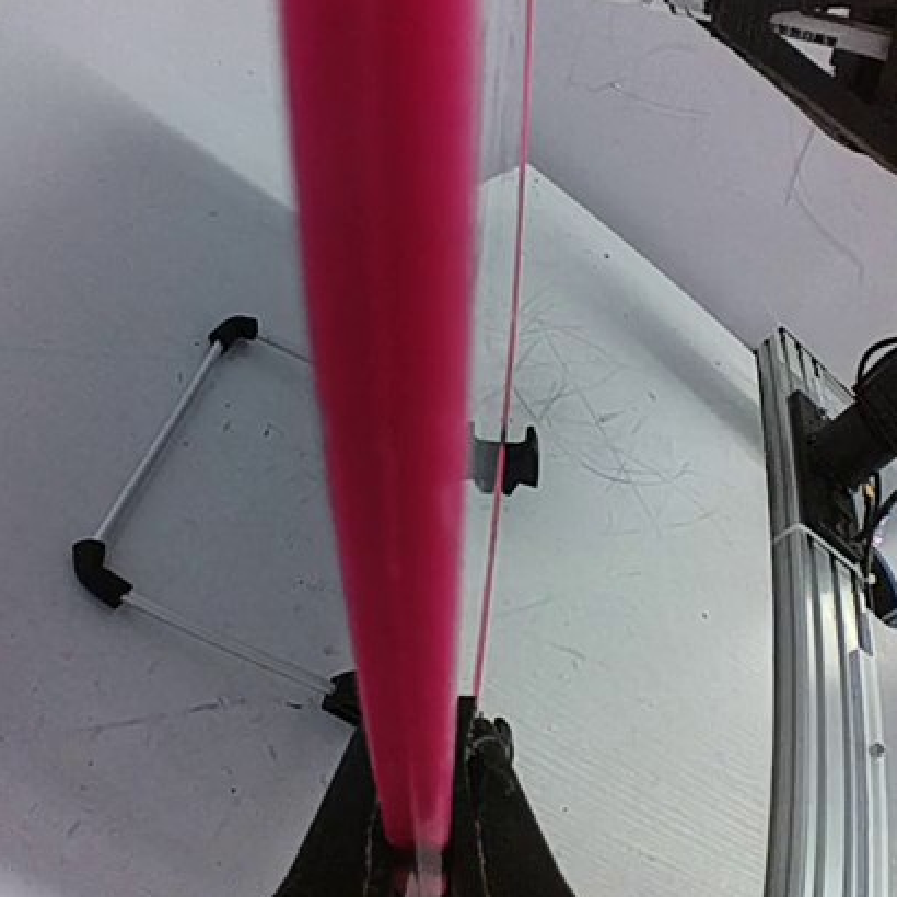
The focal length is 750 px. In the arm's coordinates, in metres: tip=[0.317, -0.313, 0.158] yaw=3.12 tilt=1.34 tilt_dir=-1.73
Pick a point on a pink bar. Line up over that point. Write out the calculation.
Pink bar: pixel (392, 206)
Going straight down, the gripper lands at: (172, 873)
Gap right in the image ≈ -0.044 m (as if seen from straight overhead; perspective puts the point's pixel right of the landing spot)
Gap up in the image ≈ -0.007 m (as if seen from straight overhead; perspective puts the point's pixel above the landing spot)
Image right, in the arm's axes = (cos(yaw), sin(yaw)) = (cos(3.12), sin(3.12)) = (-1.000, 0.022)
Image up, in the arm's axes = (-sin(yaw), cos(yaw)) = (-0.022, -1.000)
Move = gap right * image right + gap up * image up = -0.044 * (-1.000, 0.022) + (-0.007) * (-0.022, -1.000) = (0.044, 0.006) m
Goal = tip + move = (0.317, -0.313) + (0.044, 0.006) = (0.361, -0.307) m
Length of the move = sqrt(0.044^2 + 0.006^2) = 0.044 m
Already lined up (within 0.02 m)? 0.044 >= 0.02, so no
